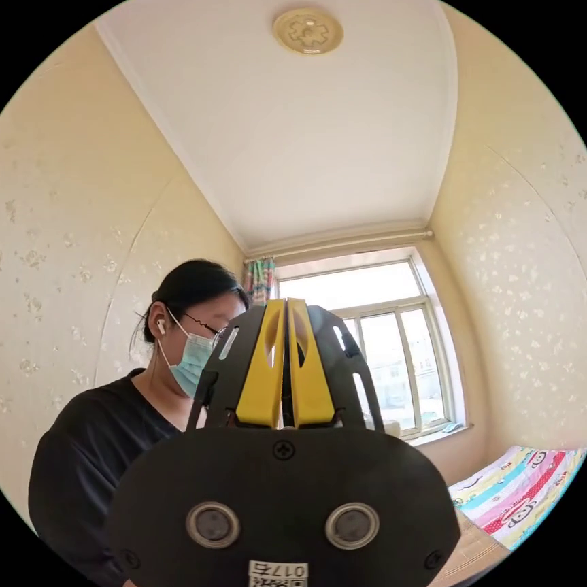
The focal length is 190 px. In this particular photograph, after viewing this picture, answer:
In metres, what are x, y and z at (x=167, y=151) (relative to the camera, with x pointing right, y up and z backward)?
(-1.055, 1.247, -1.129)

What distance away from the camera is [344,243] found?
210.8cm

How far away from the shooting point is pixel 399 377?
1617mm

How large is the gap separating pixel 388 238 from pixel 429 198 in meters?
0.734

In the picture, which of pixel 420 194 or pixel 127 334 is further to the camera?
pixel 420 194

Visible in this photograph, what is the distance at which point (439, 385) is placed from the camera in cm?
147.8

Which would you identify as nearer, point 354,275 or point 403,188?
point 403,188

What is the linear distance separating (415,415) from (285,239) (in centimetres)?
244.0

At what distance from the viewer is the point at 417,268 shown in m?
2.048

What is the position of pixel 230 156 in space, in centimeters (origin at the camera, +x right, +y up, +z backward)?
(-54.6, 123.5, -138.6)

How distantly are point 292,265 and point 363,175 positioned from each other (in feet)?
4.138

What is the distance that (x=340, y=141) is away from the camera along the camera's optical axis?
133.1 centimetres

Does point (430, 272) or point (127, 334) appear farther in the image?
point (430, 272)

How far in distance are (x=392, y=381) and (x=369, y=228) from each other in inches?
67.05

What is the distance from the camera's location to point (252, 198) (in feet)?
5.931

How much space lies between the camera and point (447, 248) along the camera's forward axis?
1717 millimetres

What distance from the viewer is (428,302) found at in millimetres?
1843

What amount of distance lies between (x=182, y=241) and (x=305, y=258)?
1355 millimetres

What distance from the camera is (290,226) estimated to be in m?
2.156

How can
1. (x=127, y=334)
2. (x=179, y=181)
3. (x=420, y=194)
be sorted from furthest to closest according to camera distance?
(x=420, y=194)
(x=179, y=181)
(x=127, y=334)

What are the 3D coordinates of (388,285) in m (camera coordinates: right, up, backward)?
(1.128, 0.103, -2.104)

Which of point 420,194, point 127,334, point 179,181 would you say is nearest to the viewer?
point 127,334

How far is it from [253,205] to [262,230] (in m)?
0.377
